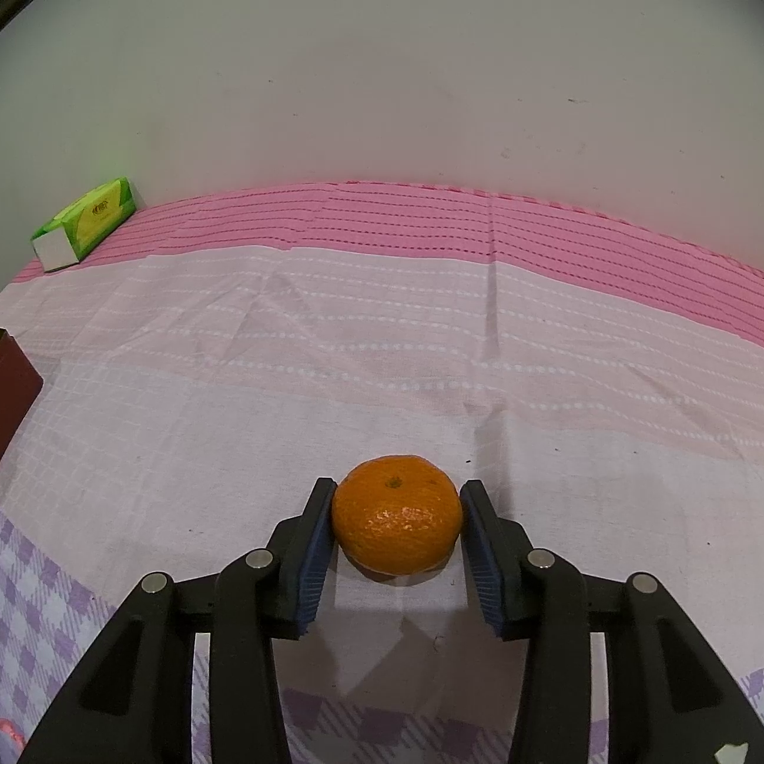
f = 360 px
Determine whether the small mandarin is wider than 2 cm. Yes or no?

Yes.

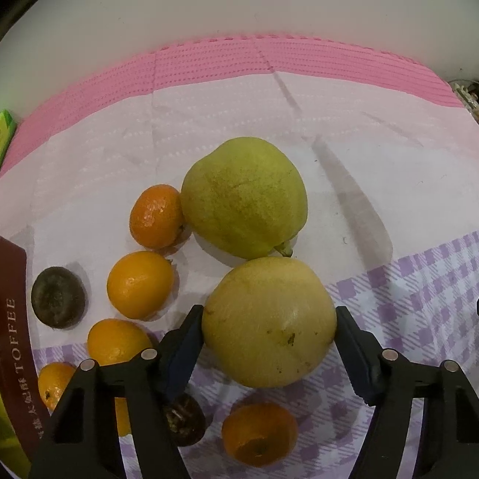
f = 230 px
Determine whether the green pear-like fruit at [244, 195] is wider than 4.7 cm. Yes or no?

Yes.

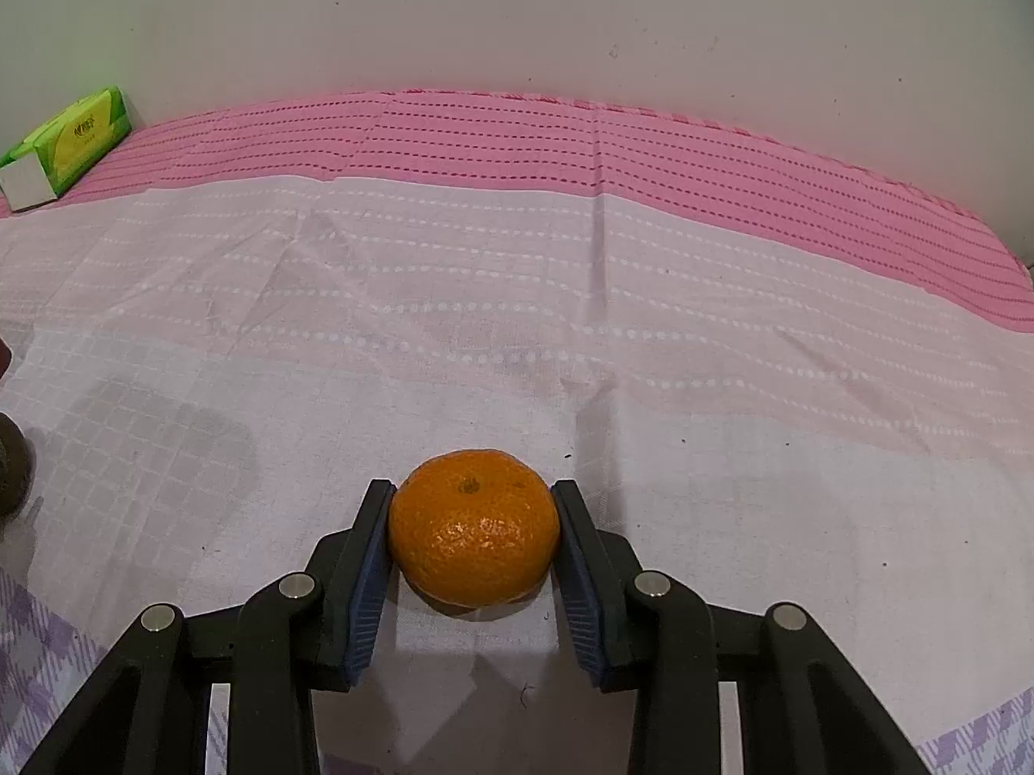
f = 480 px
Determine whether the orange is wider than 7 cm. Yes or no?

No.

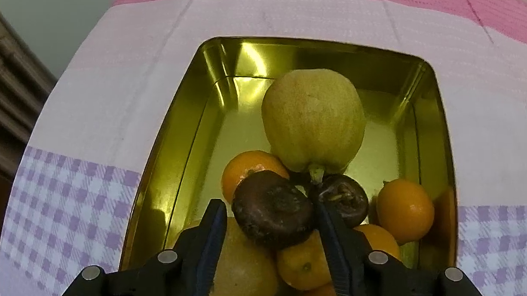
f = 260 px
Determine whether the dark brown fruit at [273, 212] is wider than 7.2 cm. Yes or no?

No.

